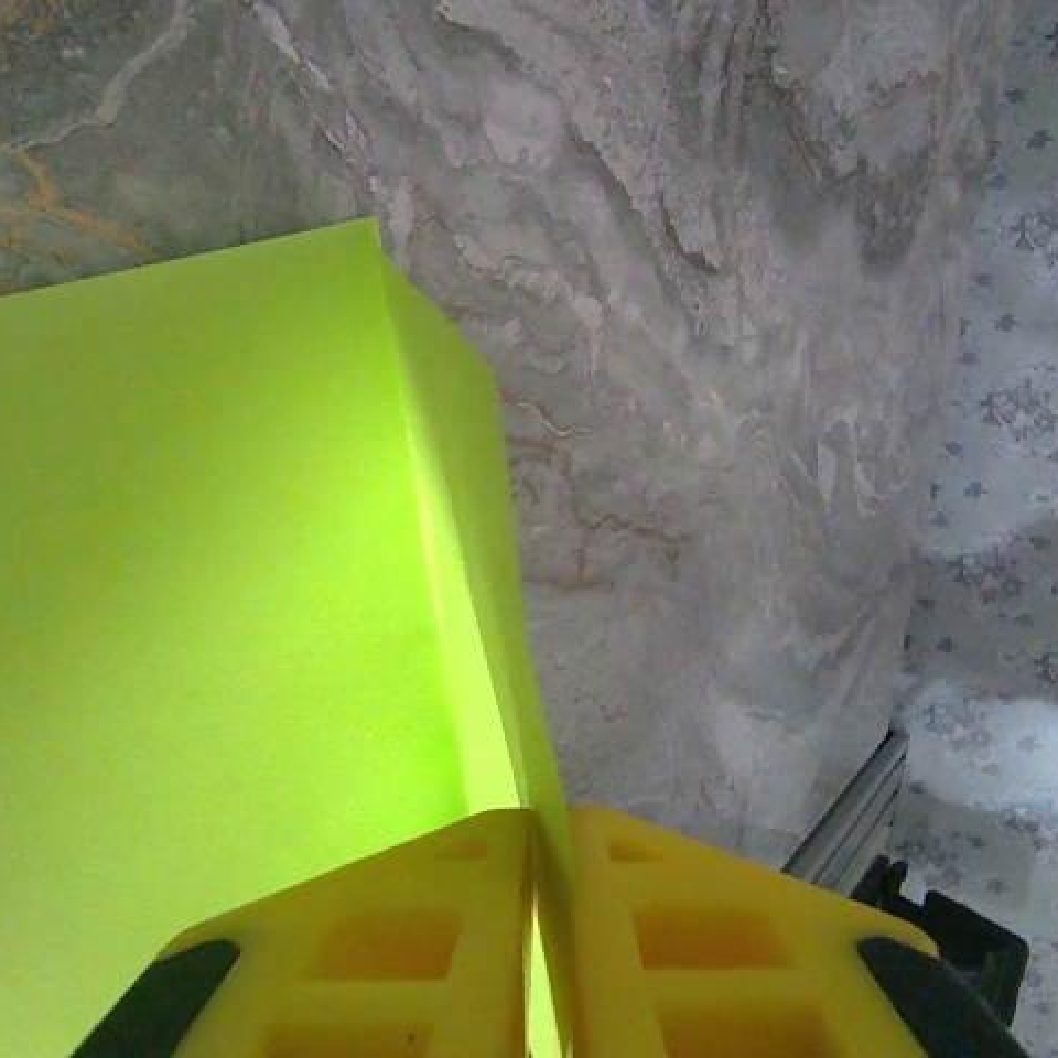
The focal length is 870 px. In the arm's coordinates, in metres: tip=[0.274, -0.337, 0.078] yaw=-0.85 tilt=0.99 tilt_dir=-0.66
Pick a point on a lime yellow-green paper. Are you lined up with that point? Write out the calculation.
Lime yellow-green paper: at (173, 644)
Going straight down, the gripper lands at: (219, 715)
Error right in the image ~ -0.006 m
Error up in the image ~ 0.013 m
Image right, in the arm's axes = (cos(yaw), sin(yaw)) = (cos(-0.85), sin(-0.85)) = (0.660, -0.751)
Image up, in the arm's axes = (-sin(yaw), cos(yaw)) = (0.751, 0.660)
Move = error right * image right + error up * image up = -0.006 * (0.660, -0.751) + 0.013 * (0.751, 0.660) = (0.006, 0.013) m
Target = tip + move = (0.274, -0.337) + (0.006, 0.013) = (0.280, -0.324) m
Length of the move = sqrt(0.006**2 + 0.013**2) = 0.014 m
Lined up (within 0.02 m)? 0.014 < 0.02, so yes
